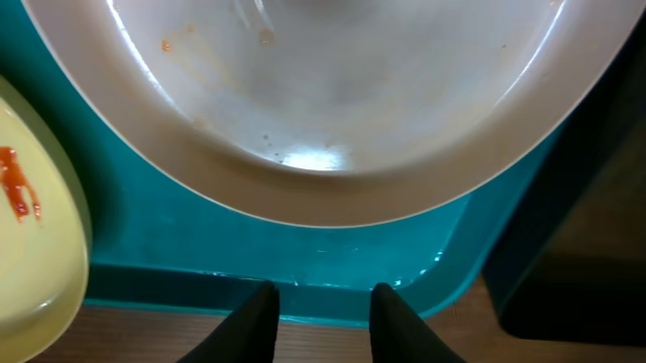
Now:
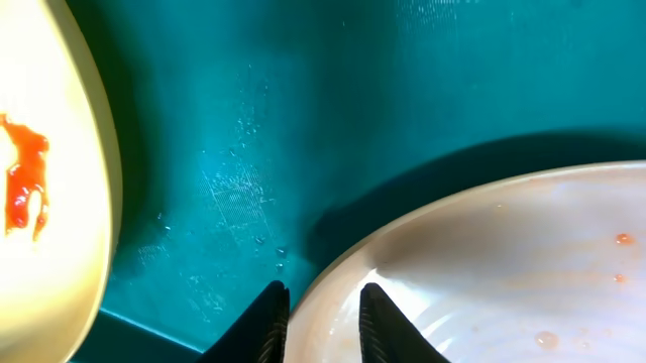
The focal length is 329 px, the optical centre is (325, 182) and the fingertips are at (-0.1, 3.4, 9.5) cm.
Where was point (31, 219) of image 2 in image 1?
[29, 206]
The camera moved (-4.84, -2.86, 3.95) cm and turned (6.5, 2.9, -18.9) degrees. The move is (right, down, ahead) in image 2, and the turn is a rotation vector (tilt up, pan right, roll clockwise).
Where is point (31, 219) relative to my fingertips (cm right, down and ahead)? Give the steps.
Same point in image 1: (29, 206)
Lens distortion: small
With the camera's turn undone = (29, 206) rotated by (-6.5, -2.9, 18.9) degrees = (1, 140)
Shift in y = 140 − 219 = -79 px
Pixels from centre = 140 − 182 = -42 px
Depth = (focal length × move down − pixels from centre × move ahead) ÷ shift = (329 × (-2.86) − (-42) × 3.95) ÷ (-79) = (-940.94 − (-165.9)) ÷ (-79) = -775.04 ÷ (-79) = 9.8 cm
Right of the camera = (x − centre x) × depth ÷ focal length = (31 − 325) × 9.8 ÷ 329 = -8.8 cm
Down from the camera = (y − centre y) × depth ÷ focal length = (219 − 182) × 9.8 ÷ 329 = 1.1 cm
Offset = (right, down, depth) − fingertips = (-8.8, 1.1, 9.8) − (-0.1, 3.4, 9.5) = (-8.7, -2.3, 0.3) cm
Between the fingers? no
